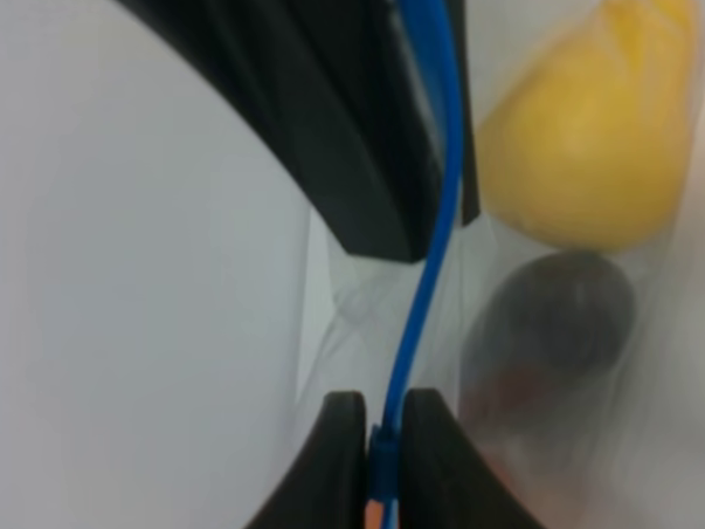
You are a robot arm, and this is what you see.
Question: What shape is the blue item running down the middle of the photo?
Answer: It is a long, thin, slightly curved strip.

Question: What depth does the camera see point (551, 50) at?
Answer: 21.5 cm.

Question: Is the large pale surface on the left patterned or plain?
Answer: Plain, with no visible pattern

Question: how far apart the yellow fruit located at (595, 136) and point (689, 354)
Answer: 9.6 cm.

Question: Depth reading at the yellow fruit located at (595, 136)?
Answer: 20.3 cm.

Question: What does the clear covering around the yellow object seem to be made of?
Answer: Thin see-through plastic

